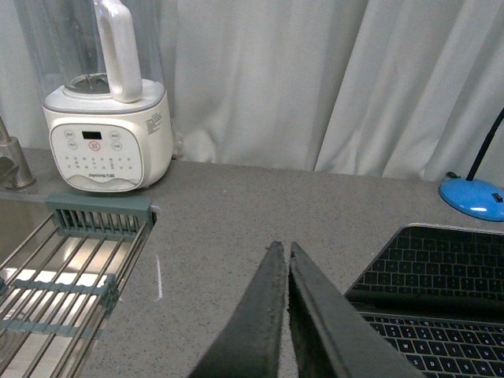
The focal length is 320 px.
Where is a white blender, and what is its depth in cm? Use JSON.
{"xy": [105, 101], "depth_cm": 53.2}
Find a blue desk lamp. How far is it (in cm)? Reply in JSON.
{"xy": [476, 197], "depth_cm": 64.0}
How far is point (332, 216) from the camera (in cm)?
59.5
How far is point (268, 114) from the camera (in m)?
0.665
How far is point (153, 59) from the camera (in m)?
0.611
